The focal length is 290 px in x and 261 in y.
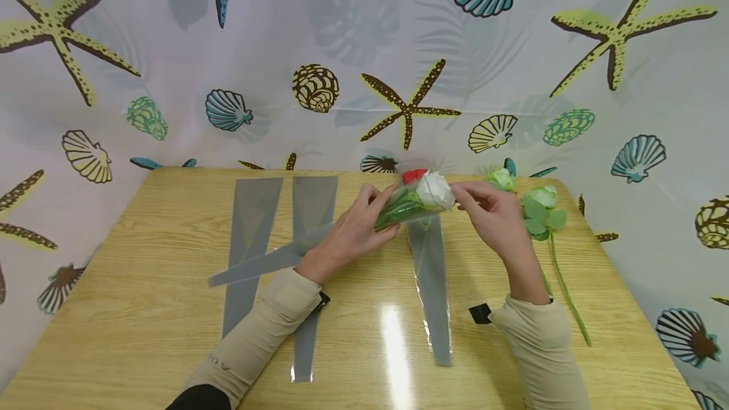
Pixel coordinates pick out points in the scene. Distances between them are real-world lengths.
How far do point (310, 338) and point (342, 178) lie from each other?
0.390 meters

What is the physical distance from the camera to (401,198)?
1.521 ft

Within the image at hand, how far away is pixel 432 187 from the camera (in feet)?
1.404

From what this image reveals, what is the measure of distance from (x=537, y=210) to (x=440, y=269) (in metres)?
0.275

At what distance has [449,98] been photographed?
53.0 centimetres

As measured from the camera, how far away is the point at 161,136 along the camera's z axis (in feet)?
1.934

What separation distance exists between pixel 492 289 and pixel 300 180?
1.741 feet

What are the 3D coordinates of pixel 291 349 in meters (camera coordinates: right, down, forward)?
(-0.111, 0.251, 0.444)

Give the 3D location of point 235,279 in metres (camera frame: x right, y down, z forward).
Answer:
(-0.228, 0.150, 0.512)

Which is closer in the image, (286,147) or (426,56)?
(426,56)

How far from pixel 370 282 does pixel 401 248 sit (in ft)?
0.325

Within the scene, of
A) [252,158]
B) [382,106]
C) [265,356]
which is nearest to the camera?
[265,356]

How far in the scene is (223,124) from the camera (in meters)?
0.563

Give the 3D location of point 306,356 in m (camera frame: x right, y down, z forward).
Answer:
(-0.087, 0.260, 0.442)

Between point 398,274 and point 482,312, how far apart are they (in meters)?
0.174

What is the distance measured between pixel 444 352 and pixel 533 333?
15.5cm

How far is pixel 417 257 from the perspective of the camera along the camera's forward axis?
0.540 metres

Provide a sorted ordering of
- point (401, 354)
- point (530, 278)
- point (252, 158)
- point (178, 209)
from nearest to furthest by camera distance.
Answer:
point (530, 278)
point (401, 354)
point (178, 209)
point (252, 158)

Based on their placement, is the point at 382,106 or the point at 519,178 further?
the point at 519,178

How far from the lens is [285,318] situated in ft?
1.288

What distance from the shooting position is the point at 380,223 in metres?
0.488

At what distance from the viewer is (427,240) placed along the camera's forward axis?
554mm

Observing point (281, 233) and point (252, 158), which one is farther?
point (252, 158)
